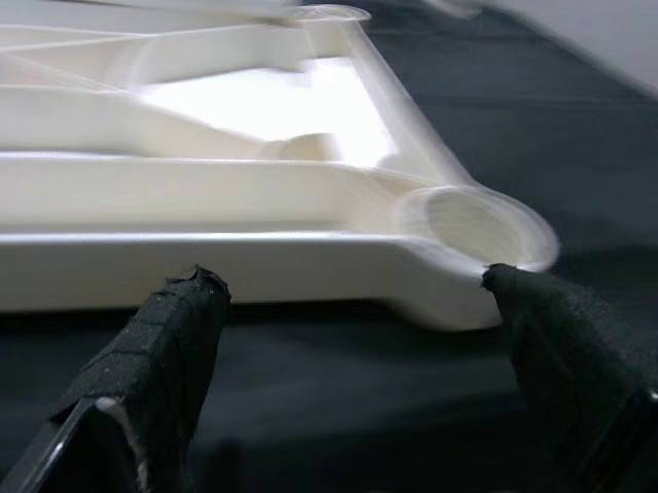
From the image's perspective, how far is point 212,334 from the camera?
9.0cm

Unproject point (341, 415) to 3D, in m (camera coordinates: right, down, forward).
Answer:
(0.004, 0.053, 0.130)

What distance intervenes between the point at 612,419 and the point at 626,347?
0.011 metres

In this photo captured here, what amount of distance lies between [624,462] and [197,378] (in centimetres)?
7.3

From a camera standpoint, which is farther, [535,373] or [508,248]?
[508,248]

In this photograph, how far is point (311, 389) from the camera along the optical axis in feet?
0.437

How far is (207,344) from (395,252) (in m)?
0.068

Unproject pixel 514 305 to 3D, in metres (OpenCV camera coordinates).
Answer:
(0.040, 0.013, 0.089)

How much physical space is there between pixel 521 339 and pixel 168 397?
0.228 feet

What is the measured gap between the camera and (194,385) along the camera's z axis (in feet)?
0.261

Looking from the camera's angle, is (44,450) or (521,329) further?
(521,329)

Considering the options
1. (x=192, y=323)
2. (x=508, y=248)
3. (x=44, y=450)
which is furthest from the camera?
(x=508, y=248)

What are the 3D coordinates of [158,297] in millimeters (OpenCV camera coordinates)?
(-33, 10, 80)

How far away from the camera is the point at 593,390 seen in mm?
66

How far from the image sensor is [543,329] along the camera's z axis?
7.9cm

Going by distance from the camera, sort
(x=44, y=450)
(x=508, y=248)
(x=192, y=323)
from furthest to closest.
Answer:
(x=508, y=248), (x=192, y=323), (x=44, y=450)

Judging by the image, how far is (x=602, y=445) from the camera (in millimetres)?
64

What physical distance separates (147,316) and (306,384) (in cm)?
7.3

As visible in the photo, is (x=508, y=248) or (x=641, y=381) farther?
(x=508, y=248)

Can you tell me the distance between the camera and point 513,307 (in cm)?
8.9

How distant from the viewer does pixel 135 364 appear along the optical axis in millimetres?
63

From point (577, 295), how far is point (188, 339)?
0.071 m

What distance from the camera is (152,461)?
66mm
